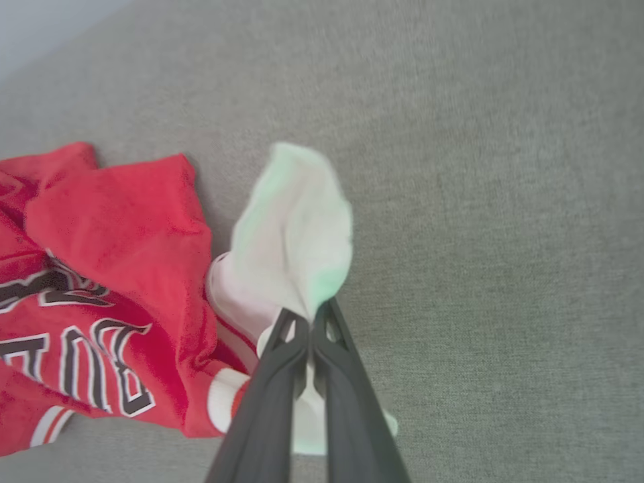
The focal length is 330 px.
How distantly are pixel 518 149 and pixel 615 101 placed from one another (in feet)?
0.148

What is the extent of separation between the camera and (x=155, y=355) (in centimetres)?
16.1

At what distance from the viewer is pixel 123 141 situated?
22.8cm

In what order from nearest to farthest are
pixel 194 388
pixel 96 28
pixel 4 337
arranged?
1. pixel 194 388
2. pixel 4 337
3. pixel 96 28

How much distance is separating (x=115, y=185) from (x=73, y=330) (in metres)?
0.085

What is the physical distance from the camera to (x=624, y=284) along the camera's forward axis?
5.64 inches

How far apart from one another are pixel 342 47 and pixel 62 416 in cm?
30.5

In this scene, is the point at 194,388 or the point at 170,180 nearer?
the point at 194,388

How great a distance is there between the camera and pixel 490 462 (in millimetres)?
154

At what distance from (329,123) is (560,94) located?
10.9cm

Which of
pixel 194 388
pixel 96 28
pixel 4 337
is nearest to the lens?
pixel 194 388

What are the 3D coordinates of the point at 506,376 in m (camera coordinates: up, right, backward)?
(-0.061, 0.084, -0.153)

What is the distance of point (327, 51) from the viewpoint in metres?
0.188

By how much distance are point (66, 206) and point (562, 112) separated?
262mm

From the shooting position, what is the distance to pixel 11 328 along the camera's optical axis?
0.578 feet

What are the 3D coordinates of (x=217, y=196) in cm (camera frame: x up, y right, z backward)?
(2.7, -6.3, -19.9)

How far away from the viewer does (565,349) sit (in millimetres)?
147

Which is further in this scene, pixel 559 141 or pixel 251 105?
pixel 251 105

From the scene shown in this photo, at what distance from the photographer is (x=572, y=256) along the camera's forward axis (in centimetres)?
14.9

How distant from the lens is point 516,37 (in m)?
0.162

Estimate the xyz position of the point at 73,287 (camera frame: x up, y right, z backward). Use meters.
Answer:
(-0.029, -0.153, -0.196)
